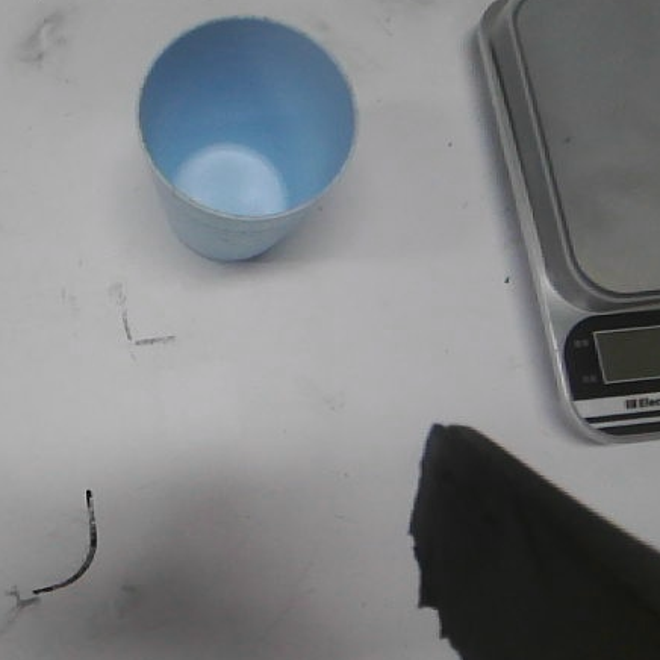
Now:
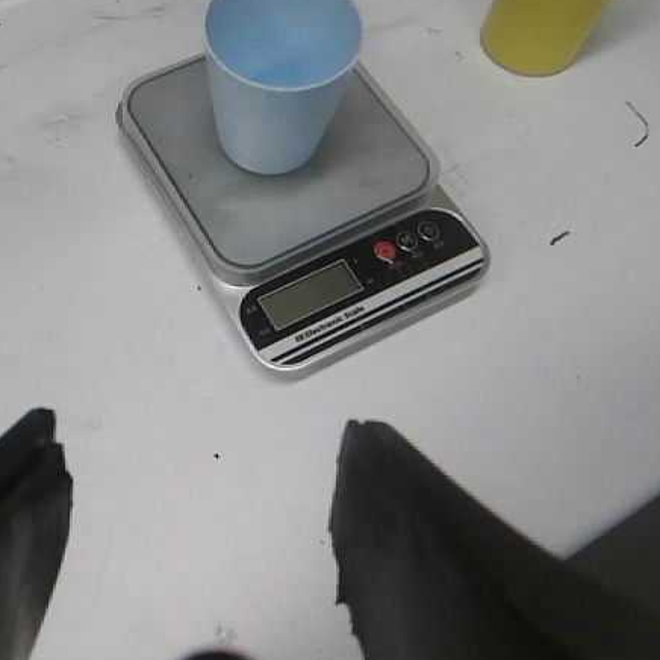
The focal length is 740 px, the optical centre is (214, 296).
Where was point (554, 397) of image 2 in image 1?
out of view
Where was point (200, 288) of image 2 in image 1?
[509, 280]
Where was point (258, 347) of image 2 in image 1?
[575, 396]
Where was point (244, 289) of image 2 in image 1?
[580, 312]
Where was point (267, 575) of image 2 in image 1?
out of view
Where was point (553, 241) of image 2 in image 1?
out of view
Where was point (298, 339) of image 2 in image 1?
[629, 406]
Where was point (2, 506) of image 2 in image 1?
on the gripper
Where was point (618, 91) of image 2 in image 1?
out of view
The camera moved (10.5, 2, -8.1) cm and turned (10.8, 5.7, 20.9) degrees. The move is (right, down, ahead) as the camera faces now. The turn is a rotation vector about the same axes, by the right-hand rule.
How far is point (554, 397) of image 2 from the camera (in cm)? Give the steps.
Match in image 1: out of view, so can't triangulate
Depth ~ 39.4 cm
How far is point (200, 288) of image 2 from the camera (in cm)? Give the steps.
Match in image 1: (509, 280)
Lens distortion: small
Without the rotation = (509, 280) rotated by (-10.8, -5.7, -20.9) degrees = (429, 327)
Disparity in x = 429 - 200 = 229 px
Pixels from centre = 429 - 214 = 215 px
Depth = (focal length * move right - pixels from centre * move ahead) / disparity = (740 * 10.5 - 215 * (-8.1)) / 229 = (7770 - (-1741.5)) / 229 = 9511.5 / 229 = 41.5 cm
